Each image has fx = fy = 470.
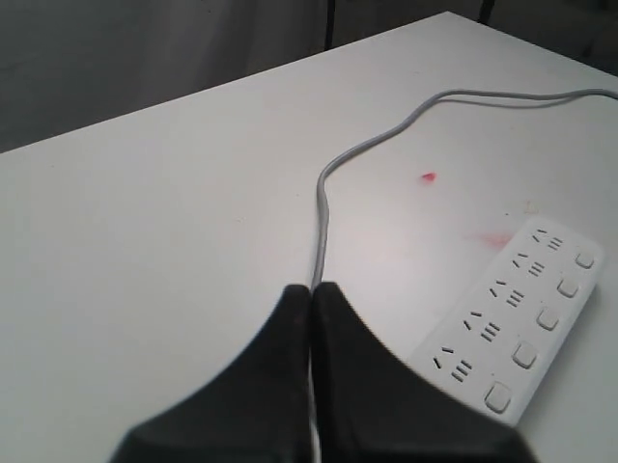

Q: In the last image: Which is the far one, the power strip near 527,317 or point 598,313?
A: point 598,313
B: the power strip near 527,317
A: A
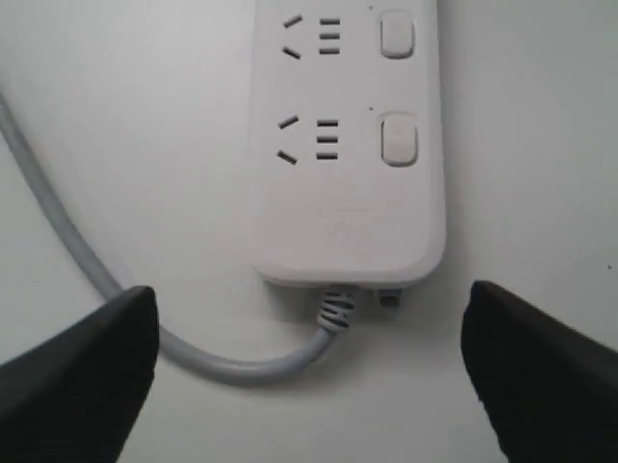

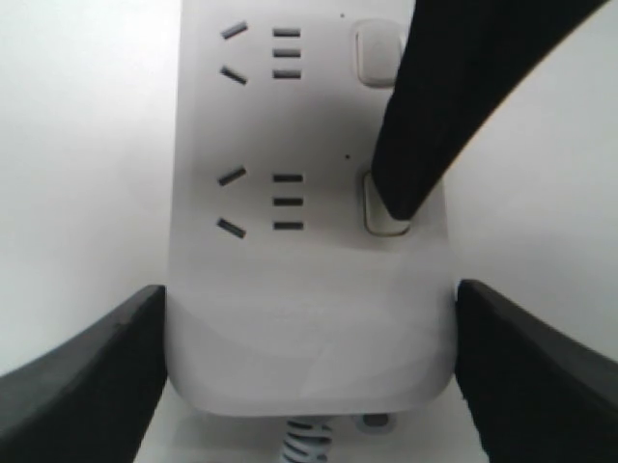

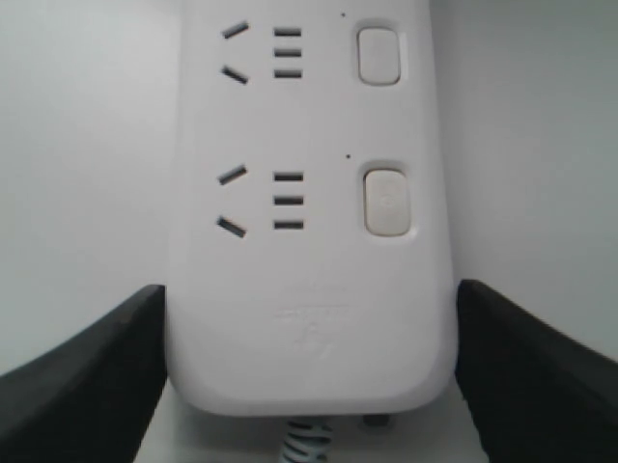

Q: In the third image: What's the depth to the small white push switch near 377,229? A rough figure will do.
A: 4 inches
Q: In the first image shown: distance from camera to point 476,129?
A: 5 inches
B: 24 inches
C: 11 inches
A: B
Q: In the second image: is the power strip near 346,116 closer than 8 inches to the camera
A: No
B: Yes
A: B
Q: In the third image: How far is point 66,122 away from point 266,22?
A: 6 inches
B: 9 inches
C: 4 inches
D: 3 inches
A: D
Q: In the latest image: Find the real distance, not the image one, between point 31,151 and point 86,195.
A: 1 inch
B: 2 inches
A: A
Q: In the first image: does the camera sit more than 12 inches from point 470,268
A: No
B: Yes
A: B
